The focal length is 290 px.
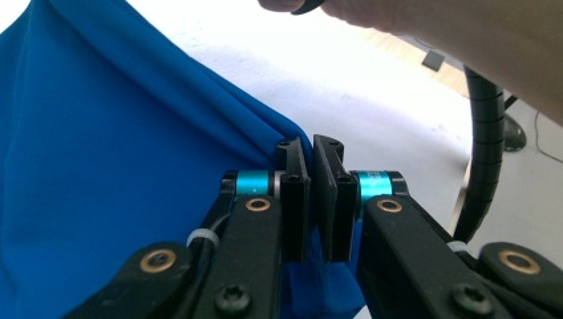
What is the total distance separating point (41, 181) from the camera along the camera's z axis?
114mm

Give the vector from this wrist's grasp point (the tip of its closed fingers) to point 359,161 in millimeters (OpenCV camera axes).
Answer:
(40, -1, 74)

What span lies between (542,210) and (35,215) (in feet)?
5.638

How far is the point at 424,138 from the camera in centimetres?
21.6

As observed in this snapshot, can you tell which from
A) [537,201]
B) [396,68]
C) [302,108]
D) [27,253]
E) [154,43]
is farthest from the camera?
[537,201]

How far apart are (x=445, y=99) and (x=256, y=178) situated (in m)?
0.238

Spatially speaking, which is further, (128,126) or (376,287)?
(128,126)

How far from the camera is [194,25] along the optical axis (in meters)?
0.246

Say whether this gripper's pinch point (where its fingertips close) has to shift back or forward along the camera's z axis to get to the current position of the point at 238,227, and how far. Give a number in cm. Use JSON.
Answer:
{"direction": "back", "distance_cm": 4.6}

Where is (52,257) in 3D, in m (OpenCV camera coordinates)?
(-0.079, 0.033, 0.098)

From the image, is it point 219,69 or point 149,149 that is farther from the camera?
point 219,69

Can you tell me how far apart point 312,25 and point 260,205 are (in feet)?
0.880

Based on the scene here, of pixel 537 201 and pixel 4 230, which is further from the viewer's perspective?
pixel 537 201

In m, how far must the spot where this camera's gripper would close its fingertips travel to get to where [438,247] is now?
0.060

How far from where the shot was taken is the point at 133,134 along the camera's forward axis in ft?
0.474

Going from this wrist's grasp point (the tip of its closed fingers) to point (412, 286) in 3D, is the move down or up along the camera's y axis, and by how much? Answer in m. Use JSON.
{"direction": "down", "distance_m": 0.021}

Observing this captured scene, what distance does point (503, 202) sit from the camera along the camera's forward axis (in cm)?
126.4

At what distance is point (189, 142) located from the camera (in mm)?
148

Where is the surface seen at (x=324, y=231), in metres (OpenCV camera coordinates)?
(0.014, 0.023, 0.093)

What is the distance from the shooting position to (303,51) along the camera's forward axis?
259mm

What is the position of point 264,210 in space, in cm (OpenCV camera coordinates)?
(-0.4, 1.3, 7.2)

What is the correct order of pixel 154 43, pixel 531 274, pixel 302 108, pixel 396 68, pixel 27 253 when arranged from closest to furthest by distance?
pixel 531 274
pixel 27 253
pixel 154 43
pixel 302 108
pixel 396 68

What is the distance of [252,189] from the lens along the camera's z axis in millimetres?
90

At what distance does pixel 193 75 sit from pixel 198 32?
124 millimetres

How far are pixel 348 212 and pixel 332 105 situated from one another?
145 mm

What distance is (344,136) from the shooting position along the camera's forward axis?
198 mm

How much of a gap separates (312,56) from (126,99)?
0.538 ft
